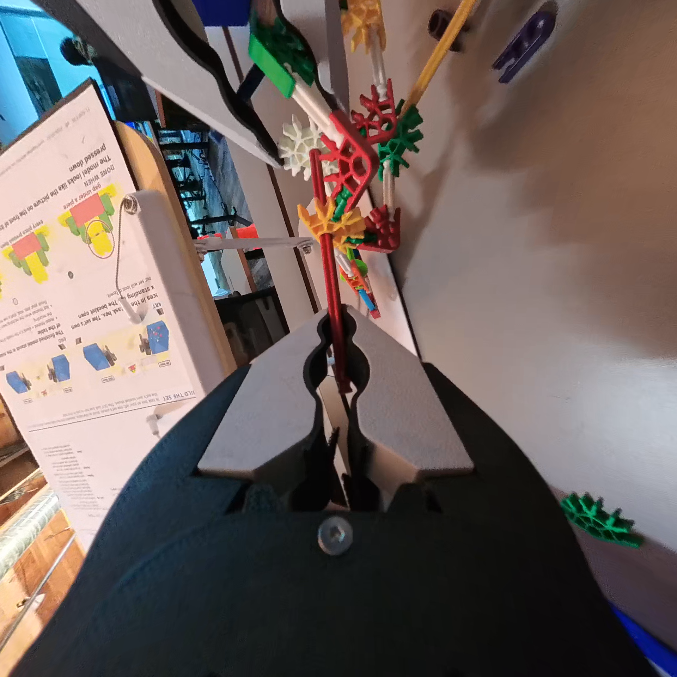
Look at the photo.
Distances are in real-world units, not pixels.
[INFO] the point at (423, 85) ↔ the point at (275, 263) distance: 17 inches
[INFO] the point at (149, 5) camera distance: 3 inches
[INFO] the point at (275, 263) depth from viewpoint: 21 inches
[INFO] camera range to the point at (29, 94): 169 inches
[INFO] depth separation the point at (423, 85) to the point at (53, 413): 6 inches
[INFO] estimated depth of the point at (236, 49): 15 inches
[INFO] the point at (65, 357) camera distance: 11 inches
